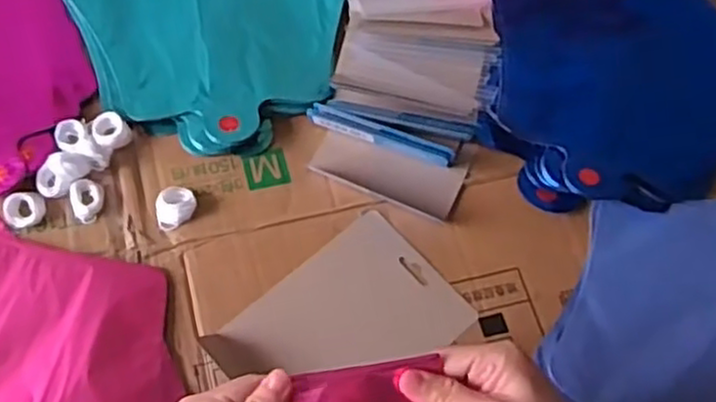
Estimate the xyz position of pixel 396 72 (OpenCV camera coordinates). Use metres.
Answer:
(0.030, -0.104, 0.610)

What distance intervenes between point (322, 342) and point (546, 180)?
0.713 ft

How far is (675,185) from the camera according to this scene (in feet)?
1.939

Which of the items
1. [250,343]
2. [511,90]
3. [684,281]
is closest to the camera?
[250,343]

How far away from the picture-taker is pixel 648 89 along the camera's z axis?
2.084ft

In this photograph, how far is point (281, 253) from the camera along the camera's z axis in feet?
1.777

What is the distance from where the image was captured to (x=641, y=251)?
561mm

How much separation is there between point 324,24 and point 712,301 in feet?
1.242

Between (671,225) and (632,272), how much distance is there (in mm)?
53

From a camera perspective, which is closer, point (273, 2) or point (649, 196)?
point (649, 196)

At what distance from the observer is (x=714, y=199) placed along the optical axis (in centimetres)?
59.7

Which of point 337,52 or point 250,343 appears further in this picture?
point 337,52

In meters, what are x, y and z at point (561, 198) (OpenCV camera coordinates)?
(0.155, 0.000, 0.573)

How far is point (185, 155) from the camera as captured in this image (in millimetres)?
567

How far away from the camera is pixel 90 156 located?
21.43 inches

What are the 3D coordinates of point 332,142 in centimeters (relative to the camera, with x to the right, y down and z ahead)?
(-2.1, -4.4, 57.1)

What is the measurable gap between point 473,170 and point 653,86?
0.587 ft

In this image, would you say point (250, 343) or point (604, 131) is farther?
point (604, 131)

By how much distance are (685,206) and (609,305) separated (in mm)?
111

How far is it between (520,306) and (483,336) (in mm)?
38

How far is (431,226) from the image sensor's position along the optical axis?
0.556m

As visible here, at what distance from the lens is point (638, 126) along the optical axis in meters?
0.611

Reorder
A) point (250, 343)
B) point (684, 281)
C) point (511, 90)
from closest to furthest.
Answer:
point (250, 343), point (684, 281), point (511, 90)
